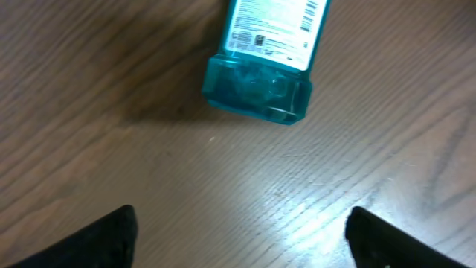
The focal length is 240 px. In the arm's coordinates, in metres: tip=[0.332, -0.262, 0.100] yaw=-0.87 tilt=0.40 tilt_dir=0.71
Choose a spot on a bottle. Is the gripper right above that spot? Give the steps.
Bottle: at (256, 85)
Going straight down, the gripper lands at: (238, 167)
Error right in the image: about 0.012 m
Error up in the image: about 0.062 m
Image right, in the arm's axes = (cos(yaw), sin(yaw)) = (cos(-0.87), sin(-0.87)) = (0.645, -0.764)
Image up, in the arm's axes = (-sin(yaw), cos(yaw)) = (0.764, 0.645)
Move = error right * image right + error up * image up = 0.012 * (0.645, -0.764) + 0.062 * (0.764, 0.645) = (0.055, 0.031) m
Target = tip + move = (0.332, -0.262) + (0.055, 0.031) = (0.387, -0.231) m
Distance to move = sqrt(0.055^2 + 0.031^2) = 0.063 m
Lined up (within 0.02 m)? 0.063 >= 0.02, so no
